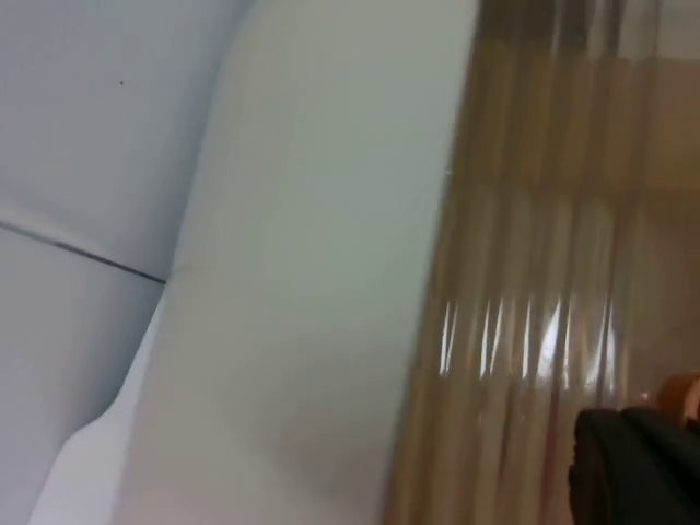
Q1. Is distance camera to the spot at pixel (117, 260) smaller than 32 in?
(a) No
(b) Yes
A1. b

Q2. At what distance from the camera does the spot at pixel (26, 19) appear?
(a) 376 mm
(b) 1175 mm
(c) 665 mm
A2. a

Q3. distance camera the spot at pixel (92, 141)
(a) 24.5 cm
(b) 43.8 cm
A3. b

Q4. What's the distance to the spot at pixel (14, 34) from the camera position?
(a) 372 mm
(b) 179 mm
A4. a

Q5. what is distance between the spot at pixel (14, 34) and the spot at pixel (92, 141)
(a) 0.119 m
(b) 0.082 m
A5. b

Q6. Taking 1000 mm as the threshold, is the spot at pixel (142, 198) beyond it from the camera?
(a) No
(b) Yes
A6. a

